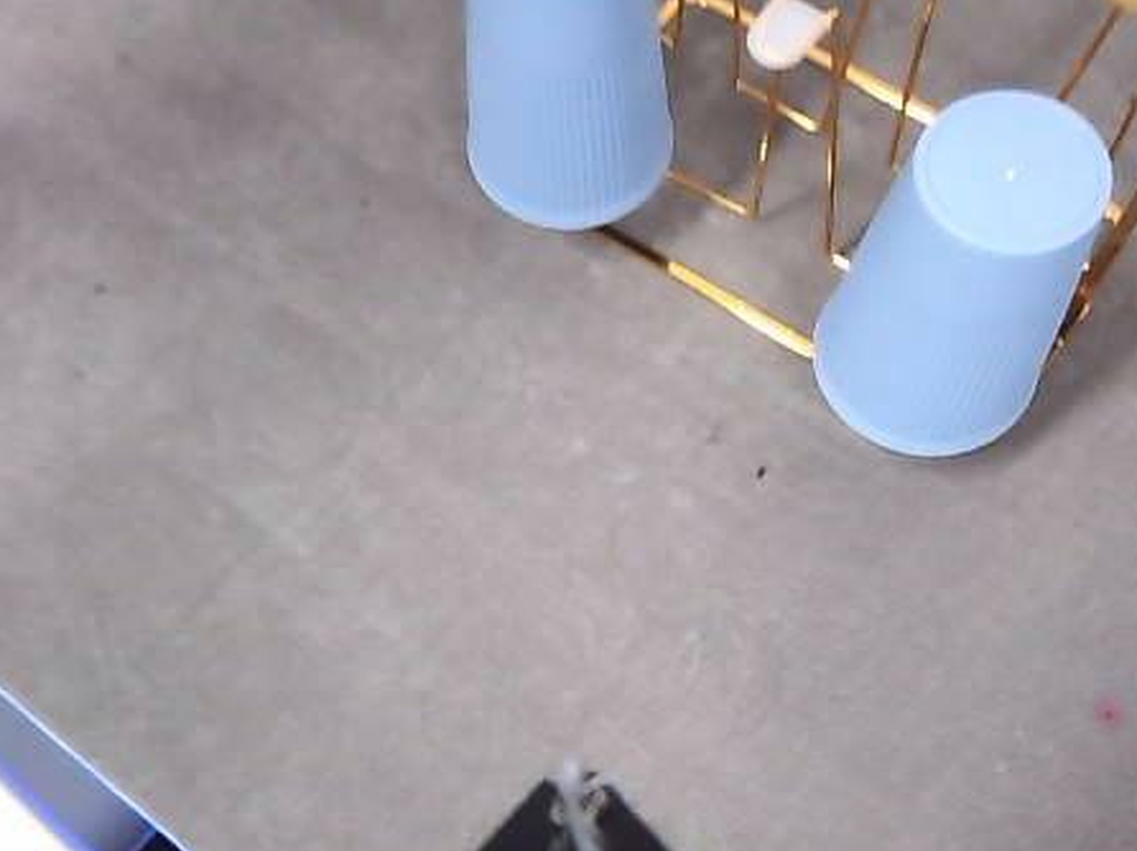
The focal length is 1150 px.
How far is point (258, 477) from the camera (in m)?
0.477
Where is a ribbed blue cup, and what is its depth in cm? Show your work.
Pixel: (934, 335)
Edge pixels: (881, 445), (1053, 101)
Apparent size = √((1053 − 881)² + (445 − 101)²) = 385 px
Physical size ≈ 12.5 cm
Depth = focal length × physical size ÷ apparent size = 1150 × 12.5 ÷ 385 = 37.3 cm
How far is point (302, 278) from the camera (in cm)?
50.2
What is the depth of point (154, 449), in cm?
48.3
